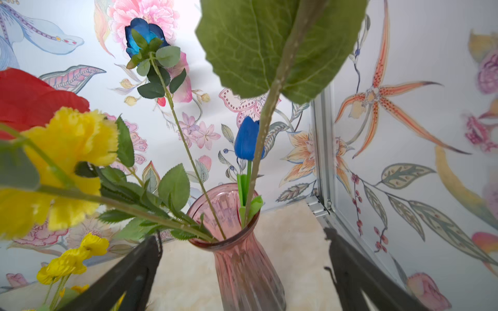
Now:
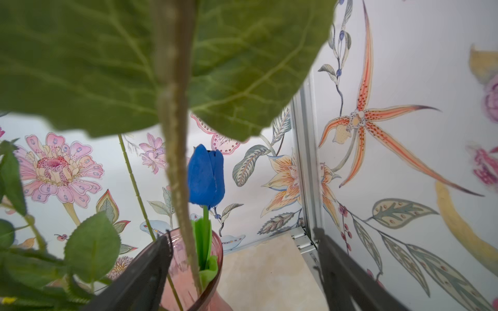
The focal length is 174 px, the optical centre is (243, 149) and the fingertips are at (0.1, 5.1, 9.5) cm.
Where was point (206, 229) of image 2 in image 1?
[247, 182]
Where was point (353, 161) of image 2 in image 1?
[367, 133]
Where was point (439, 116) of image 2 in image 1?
[441, 90]
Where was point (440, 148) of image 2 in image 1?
[441, 117]
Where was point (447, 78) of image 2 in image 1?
[450, 57]
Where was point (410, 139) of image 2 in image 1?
[417, 111]
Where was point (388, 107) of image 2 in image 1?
[400, 83]
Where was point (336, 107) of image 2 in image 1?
[353, 85]
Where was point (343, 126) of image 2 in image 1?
[359, 102]
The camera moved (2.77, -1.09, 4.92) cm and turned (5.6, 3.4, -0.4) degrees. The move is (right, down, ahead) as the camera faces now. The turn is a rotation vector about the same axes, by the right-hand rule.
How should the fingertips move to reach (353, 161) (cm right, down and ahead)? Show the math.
Match in image 1: (367, 133)
Lens distortion: small, but non-square pixels can throw off triangulation
Depth ≈ 27.4 cm
Right of the camera = (x - centre x) · depth / focal length = (353 - 243) · 27.4 / 174 = 17.3 cm
Down from the camera = (y - centre y) · depth / focal length = (161 - 149) · 27.4 / 174 = 1.9 cm
From the fingertips = (right, down, depth) - fingertips = (17.3, 1.9, 27.4) - (0.1, 5.1, 9.5) = (17.2, -3.2, 17.9) cm
Between the fingers? no
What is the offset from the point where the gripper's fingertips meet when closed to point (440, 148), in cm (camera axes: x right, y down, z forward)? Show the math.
Match in image 1: (441, 117)
Lens distortion: small
With the camera's turn undone = (441, 117) rotated by (-5.6, -3.4, 0.4) degrees = (417, 137)
Disparity in x = 417 - 440 = -23 px
Pixels from centre = 417 - 243 = 174 px
Depth = (focal length · move right - pixels from centre · move ahead) / disparity = (174 · 2.77 - 174 · 4.92) / (-23) = (481.98 - 856.08) / (-23) = -374.1 / (-23) = 16.3 cm
Right of the camera = (x - centre x) · depth / focal length = (440 - 243) · 16.3 / 174 = 18.5 cm
Down from the camera = (y - centre y) · depth / focal length = (148 - 149) · 16.3 / 174 = -0.1 cm
From the fingertips = (right, down, depth) - fingertips = (18.5, -0.1, 16.3) - (0.1, 5.1, 9.5) = (18.4, -5.2, 6.8) cm
Between the fingers? no
